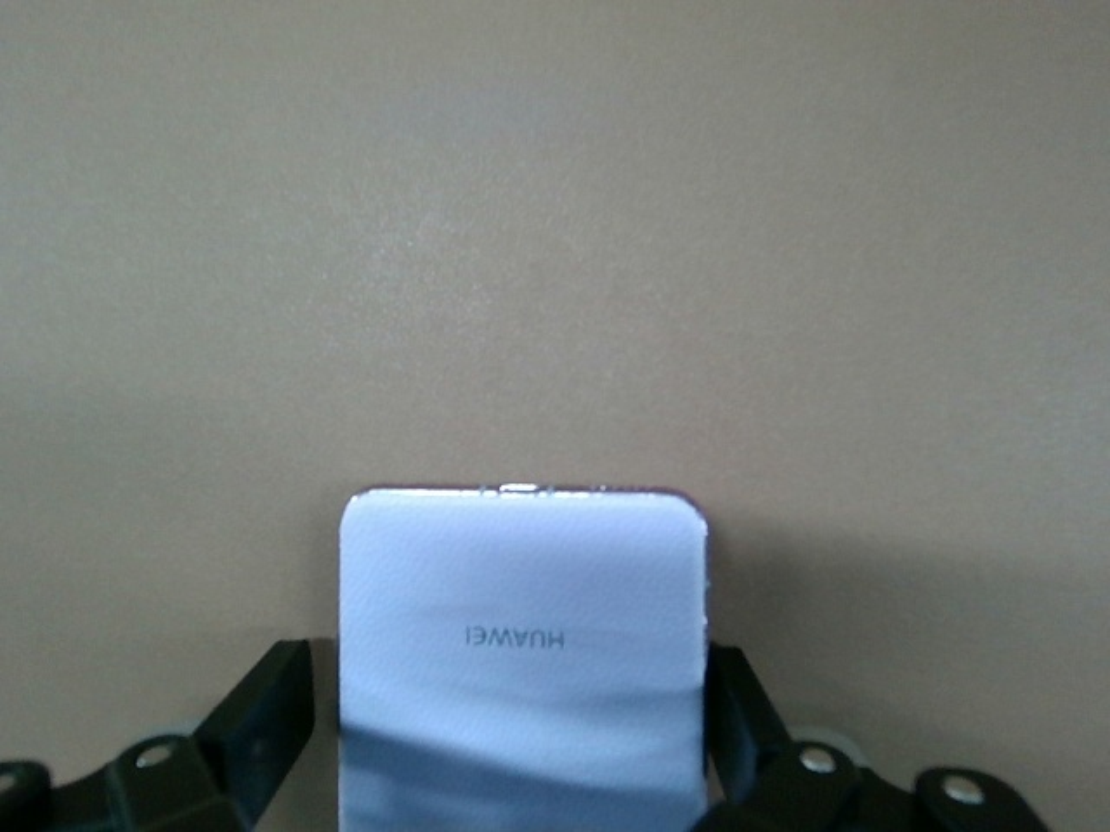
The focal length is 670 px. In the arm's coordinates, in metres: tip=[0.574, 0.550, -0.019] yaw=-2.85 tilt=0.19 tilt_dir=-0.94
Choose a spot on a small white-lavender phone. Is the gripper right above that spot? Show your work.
Small white-lavender phone: at (522, 623)
Going straight down, the gripper lands at: (515, 662)
Offset right in the picture ≈ 0.006 m
Offset up in the picture ≈ 0.018 m
Picture right, in the arm's axes = (cos(yaw), sin(yaw)) = (cos(-2.85), sin(-2.85)) = (-0.958, -0.287)
Picture up, in the arm's axes = (-sin(yaw), cos(yaw)) = (0.287, -0.958)
Move = offset right × picture right + offset up × picture up = 0.006 × (-0.958, -0.287) + 0.018 × (0.287, -0.958) = (-0.001, -0.019) m
New position = tip + move = (0.574, 0.550) + (-0.001, -0.019) = (0.573, 0.531) m
Distance to move = √((-0.001)² + (-0.019)²) = 0.019 m
Lined up (within 0.02 m)? 0.019 < 0.02, so yes
